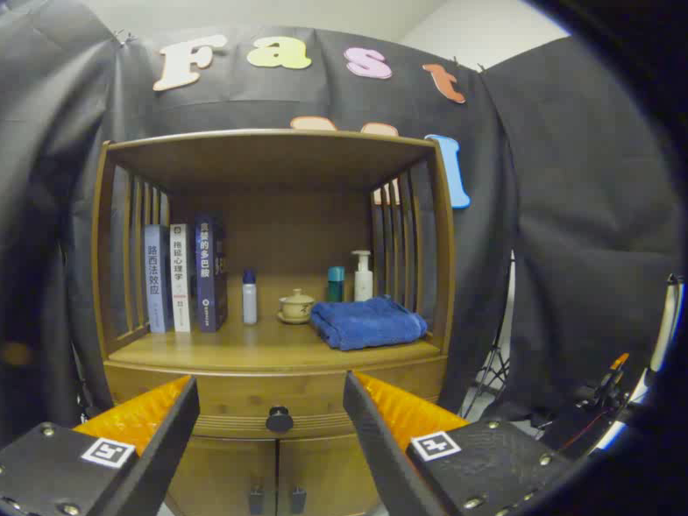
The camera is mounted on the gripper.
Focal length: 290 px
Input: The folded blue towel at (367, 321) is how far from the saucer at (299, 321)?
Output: It's about 211 millimeters.
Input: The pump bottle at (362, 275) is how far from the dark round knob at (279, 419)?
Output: It's about 444 millimeters.
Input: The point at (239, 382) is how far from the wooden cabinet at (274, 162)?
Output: It's about 445 millimeters.
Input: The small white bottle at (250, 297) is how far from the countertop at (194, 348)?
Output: It's about 212 millimeters.
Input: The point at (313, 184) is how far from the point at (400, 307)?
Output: It's about 394 millimeters.
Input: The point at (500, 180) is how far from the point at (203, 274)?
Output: It's about 1119 millimeters.
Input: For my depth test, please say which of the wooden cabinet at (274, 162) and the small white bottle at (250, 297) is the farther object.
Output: The small white bottle sits farther back.
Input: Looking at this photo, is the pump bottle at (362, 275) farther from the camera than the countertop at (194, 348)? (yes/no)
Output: Yes.
